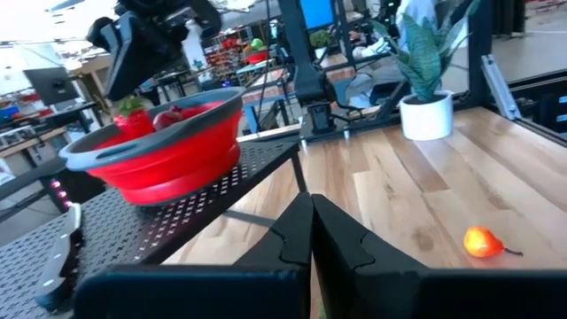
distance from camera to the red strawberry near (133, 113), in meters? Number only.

0.312

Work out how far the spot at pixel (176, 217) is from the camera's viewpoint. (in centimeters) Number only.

26.6

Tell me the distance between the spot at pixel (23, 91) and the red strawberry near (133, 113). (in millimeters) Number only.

4167

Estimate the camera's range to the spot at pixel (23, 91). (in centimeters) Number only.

326.2

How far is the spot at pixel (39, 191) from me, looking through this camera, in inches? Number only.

118.1

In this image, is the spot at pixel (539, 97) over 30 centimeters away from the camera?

yes

